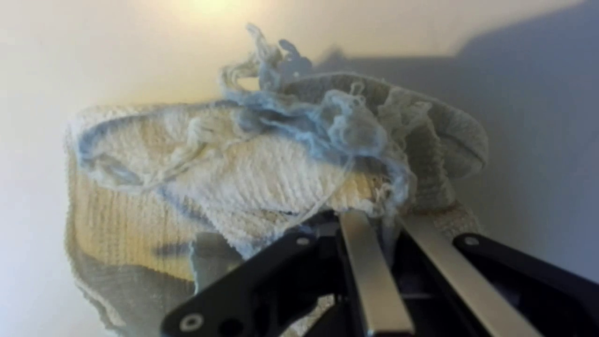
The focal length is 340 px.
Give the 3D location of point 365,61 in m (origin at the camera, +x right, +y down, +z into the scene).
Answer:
(0.031, -0.053, 0.167)

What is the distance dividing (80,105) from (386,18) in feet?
0.539

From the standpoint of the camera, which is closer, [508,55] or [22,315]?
[508,55]

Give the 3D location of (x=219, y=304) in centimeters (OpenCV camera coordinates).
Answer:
(-2.1, 3.4, 8.7)

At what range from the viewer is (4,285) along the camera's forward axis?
0.777 ft

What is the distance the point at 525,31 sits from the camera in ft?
0.515

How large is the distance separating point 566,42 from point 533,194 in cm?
7.7

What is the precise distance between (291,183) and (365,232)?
36 mm

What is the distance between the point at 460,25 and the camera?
0.158m

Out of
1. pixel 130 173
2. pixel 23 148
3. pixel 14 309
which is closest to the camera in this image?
pixel 130 173

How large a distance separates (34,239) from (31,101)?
9.2 cm

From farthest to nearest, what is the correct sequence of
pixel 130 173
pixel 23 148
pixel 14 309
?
pixel 14 309
pixel 23 148
pixel 130 173

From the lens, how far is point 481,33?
158 mm

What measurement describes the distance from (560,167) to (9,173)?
30.9 cm

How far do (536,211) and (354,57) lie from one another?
0.132 meters

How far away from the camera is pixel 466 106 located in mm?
171

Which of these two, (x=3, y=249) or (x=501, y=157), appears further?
(x=3, y=249)

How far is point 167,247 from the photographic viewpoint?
0.163 m

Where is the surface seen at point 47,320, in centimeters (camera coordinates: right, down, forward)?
(-18.2, 10.8, 24.6)

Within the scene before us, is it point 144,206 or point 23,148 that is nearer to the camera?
point 144,206

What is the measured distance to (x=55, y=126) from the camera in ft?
0.624

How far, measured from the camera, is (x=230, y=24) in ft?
0.539

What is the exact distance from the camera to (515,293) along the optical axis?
10.7 cm
